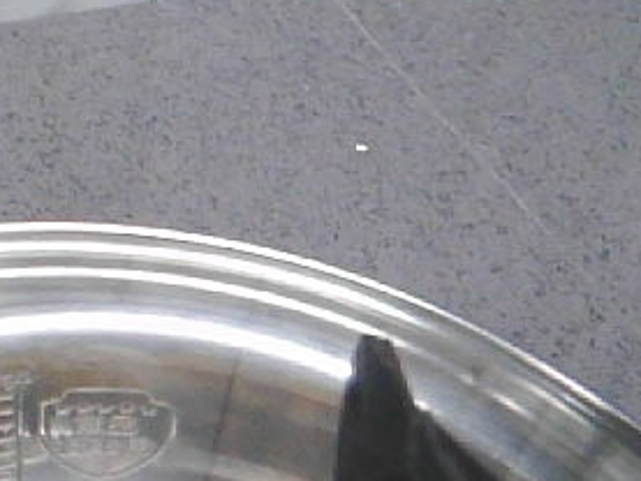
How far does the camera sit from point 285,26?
0.533 meters

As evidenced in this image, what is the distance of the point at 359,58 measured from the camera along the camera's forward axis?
0.524 m

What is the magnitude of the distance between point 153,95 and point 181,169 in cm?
4.9

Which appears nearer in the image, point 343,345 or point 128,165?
point 343,345

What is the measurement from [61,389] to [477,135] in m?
0.325

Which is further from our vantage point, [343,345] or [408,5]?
[408,5]

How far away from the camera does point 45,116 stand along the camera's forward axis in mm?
454

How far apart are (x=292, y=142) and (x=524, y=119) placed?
0.352 ft

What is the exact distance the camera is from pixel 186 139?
1.506 ft

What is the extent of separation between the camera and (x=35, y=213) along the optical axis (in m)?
0.411

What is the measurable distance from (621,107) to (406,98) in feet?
0.319

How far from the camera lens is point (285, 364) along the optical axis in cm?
20.6

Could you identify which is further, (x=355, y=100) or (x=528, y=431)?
(x=355, y=100)

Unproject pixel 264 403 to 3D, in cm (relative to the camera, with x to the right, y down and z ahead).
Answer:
(-1.0, 3.0, 20.7)

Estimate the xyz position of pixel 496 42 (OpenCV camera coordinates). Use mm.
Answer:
(82, -94, 553)

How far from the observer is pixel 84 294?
0.659ft

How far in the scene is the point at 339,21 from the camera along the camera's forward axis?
1.786 ft

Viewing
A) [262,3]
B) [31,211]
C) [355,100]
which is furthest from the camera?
[262,3]

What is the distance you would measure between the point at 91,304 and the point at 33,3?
0.335 metres

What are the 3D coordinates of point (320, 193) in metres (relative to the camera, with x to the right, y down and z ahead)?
(0.000, -0.019, 0.450)

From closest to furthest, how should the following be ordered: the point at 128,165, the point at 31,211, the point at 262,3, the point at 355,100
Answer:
the point at 31,211, the point at 128,165, the point at 355,100, the point at 262,3

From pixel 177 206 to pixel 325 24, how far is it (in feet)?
0.505

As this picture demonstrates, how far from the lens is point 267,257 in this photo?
0.680 feet
